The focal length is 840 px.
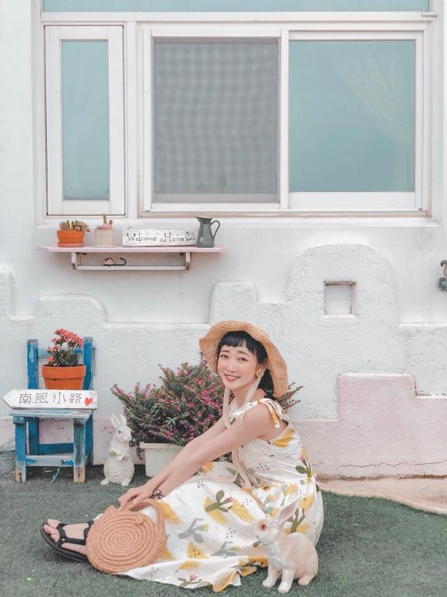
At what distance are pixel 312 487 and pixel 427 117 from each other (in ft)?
9.59

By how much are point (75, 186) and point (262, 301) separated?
59.3 inches

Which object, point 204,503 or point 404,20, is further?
point 404,20

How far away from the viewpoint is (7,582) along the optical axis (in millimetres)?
3715

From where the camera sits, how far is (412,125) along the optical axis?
5.75m

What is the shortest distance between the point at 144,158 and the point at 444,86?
2051mm

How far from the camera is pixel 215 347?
13.8 ft

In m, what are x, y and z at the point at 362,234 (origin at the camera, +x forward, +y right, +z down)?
(5.63, 0.93, -0.43)

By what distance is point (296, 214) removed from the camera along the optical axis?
5715mm

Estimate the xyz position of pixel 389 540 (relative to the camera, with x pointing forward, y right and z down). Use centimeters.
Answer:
(430, 85, 124)

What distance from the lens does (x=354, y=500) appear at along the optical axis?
4977 millimetres

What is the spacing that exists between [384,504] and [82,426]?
6.13 ft

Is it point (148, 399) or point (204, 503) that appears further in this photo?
point (148, 399)

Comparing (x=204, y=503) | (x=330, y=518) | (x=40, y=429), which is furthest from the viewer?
(x=40, y=429)

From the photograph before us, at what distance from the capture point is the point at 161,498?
389cm

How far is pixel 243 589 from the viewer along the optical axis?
3660 mm

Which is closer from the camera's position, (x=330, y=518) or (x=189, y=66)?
(x=330, y=518)

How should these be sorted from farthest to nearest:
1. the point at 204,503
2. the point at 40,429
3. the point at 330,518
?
the point at 40,429
the point at 330,518
the point at 204,503

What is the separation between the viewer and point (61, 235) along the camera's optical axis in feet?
18.0

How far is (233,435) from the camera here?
388 centimetres

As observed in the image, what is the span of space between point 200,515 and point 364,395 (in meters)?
2.04

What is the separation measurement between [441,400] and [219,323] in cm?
210

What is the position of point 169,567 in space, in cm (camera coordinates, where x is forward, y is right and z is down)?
(372, -24, 119)
